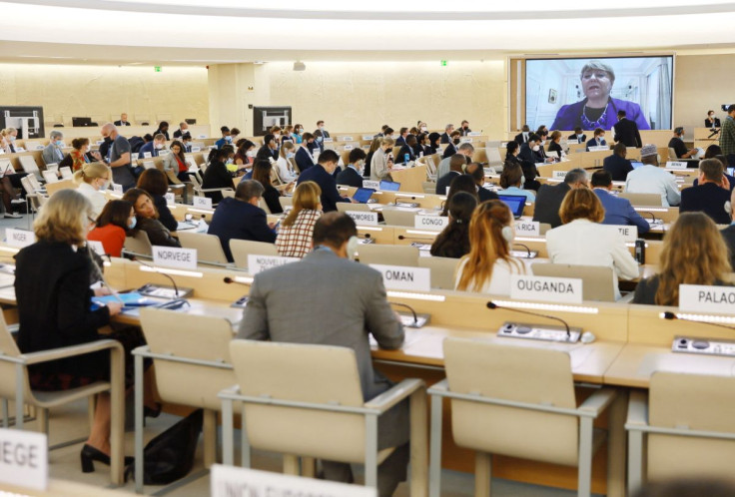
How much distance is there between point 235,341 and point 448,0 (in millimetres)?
13968

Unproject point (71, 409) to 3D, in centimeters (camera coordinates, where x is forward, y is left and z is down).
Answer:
(515, 165, 90)

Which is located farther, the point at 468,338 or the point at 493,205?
the point at 493,205

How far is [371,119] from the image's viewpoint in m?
24.1

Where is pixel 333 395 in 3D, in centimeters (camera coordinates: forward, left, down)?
(315, 12, 50)

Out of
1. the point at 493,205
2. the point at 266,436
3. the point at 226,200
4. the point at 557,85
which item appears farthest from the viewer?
the point at 557,85

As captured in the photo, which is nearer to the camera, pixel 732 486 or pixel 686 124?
pixel 732 486

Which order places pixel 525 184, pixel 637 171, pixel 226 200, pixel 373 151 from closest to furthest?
pixel 226 200
pixel 637 171
pixel 525 184
pixel 373 151

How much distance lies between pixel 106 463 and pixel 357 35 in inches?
585

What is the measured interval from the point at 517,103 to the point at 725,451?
1904cm

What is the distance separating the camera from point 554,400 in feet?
10.2

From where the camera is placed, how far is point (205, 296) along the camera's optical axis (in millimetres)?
4754

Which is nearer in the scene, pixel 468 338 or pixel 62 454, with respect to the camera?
pixel 468 338

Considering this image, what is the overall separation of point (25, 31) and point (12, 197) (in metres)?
3.31

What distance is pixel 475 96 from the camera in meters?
24.0

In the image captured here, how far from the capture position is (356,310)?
10.9ft

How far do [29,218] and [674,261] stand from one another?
10477mm

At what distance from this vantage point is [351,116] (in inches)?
939

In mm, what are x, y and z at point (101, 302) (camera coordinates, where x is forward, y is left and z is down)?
(4379, 1263, 258)

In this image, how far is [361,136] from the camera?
2153 centimetres

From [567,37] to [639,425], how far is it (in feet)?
56.7

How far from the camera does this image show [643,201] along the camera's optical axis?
852cm

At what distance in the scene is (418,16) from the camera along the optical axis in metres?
16.9
